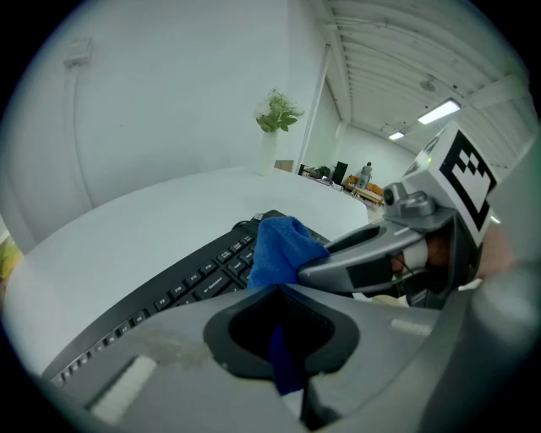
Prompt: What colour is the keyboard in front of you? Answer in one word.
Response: Black

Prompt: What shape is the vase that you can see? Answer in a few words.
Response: Tall and narrow

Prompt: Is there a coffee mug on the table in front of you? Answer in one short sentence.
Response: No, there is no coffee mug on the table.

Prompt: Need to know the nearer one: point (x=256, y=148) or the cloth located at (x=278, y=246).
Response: the cloth located at (x=278, y=246)

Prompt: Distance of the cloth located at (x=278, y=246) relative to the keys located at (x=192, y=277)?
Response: 0.096 meters

